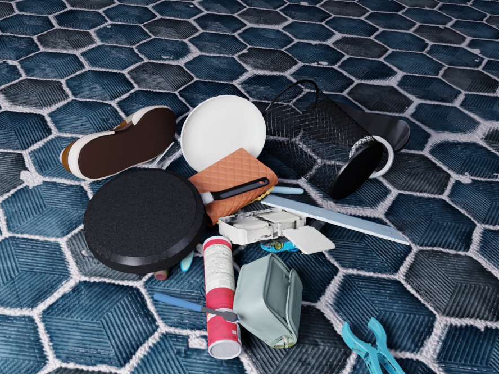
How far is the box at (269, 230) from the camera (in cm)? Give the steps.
Edge pixels: (218, 228), (334, 244)
Physical size parallel to the image plane ≈ 20.7 cm
Size in the image = √((334 - 218)² + (244 - 228)²) = 117 px
Focal length ≈ 520 px
Depth = focal length × physical size / size in the image = 520 × 20.7 / 117 = 92.0 cm
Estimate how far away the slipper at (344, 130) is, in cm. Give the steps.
Edge pixels: (303, 113), (407, 143)
Physical size parallel to the image plane ≈ 25.7 cm
Size in the image = √((407 - 303)² + (143 - 113)²) = 108 px
Depth = focal length × physical size / size in the image = 520 × 25.7 / 108 = 123.7 cm
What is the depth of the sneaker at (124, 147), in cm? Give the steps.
Edge pixels: (66, 169), (175, 117)
Physical size parallel to the image plane ≈ 26.5 cm
Size in the image = √((175 - 66)² + (169 - 117)²) = 121 px
Depth = focal length × physical size / size in the image = 520 × 26.5 / 121 = 113.9 cm
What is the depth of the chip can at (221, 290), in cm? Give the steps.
Edge pixels: (218, 235), (224, 360)
Physical size parallel to the image plane ≈ 20.4 cm
Size in the image = √((224 - 218)² + (360 - 235)²) = 125 px
Depth = focal length × physical size / size in the image = 520 × 20.4 / 125 = 84.9 cm
